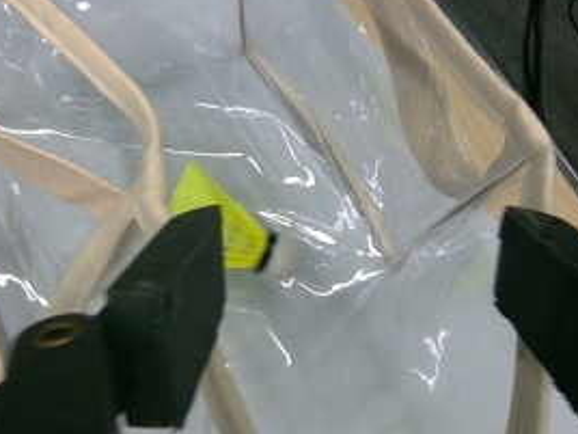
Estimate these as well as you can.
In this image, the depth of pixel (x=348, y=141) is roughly 34cm.
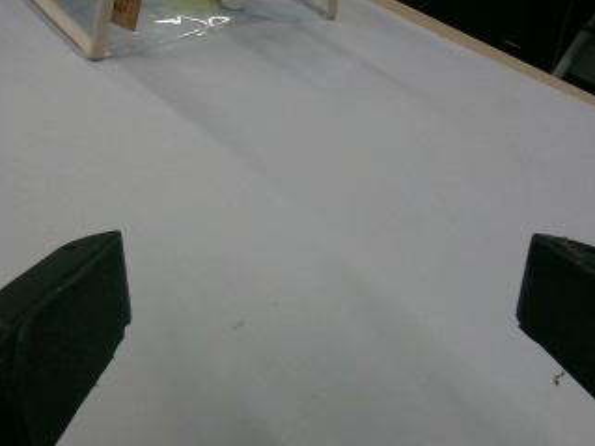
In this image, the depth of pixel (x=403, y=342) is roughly 18cm.
